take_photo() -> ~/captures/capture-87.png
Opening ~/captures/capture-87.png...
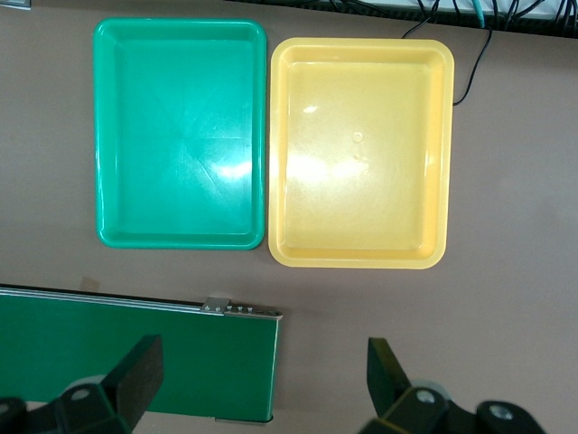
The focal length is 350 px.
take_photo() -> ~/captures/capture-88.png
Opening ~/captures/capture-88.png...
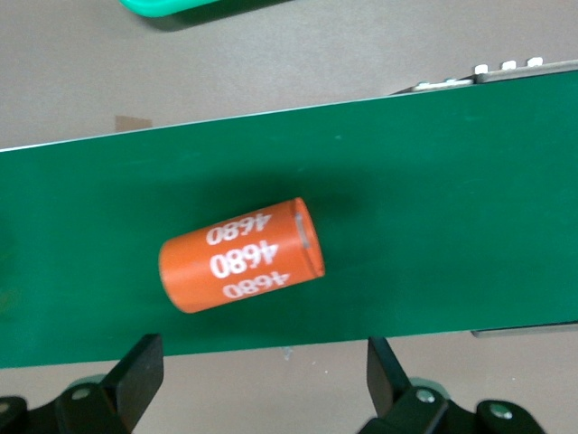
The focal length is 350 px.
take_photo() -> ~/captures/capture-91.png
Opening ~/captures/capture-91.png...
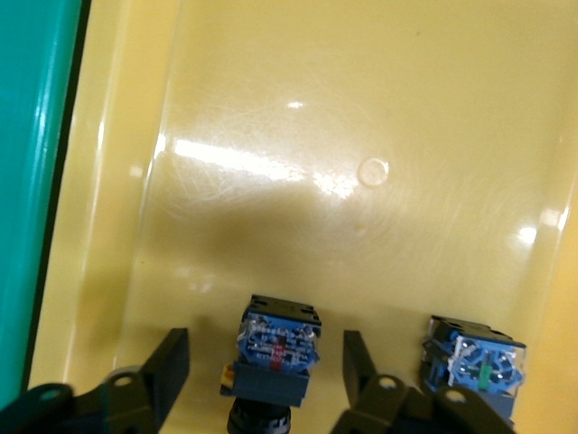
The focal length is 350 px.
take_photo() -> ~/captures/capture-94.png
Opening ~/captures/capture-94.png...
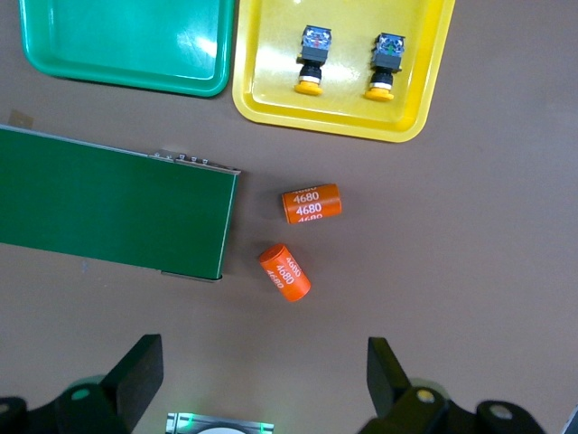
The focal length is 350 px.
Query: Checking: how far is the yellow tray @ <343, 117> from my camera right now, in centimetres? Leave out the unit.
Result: 49.3
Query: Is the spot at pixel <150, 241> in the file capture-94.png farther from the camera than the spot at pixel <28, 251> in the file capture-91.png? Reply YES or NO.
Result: YES
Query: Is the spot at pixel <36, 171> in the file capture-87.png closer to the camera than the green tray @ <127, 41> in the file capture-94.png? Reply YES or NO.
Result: NO
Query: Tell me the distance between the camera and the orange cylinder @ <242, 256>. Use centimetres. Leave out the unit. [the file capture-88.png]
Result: 17.4
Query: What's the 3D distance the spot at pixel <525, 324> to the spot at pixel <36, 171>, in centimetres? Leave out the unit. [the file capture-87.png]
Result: 81.2
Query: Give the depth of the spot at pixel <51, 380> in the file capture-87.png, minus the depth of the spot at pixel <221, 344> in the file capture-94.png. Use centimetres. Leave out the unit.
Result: -10.9
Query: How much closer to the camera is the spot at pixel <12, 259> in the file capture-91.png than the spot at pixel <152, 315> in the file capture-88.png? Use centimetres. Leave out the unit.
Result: 8.5
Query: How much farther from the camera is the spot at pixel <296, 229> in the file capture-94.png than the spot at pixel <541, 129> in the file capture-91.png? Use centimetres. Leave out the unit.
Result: 36.5
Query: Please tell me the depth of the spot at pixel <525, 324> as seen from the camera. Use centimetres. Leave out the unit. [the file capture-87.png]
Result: 55.5
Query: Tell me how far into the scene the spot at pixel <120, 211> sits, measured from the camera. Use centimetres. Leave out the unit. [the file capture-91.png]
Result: 15.5
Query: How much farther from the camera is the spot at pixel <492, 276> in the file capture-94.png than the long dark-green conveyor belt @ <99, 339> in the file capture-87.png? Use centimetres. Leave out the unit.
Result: 9.9
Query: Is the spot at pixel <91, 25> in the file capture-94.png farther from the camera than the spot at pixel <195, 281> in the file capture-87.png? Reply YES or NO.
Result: NO
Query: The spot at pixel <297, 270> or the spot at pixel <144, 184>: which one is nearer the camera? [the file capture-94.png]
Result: spot at pixel <144, 184>
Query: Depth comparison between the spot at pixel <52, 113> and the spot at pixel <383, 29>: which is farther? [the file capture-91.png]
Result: spot at pixel <383, 29>
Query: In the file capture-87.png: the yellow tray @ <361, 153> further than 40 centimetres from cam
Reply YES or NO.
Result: YES
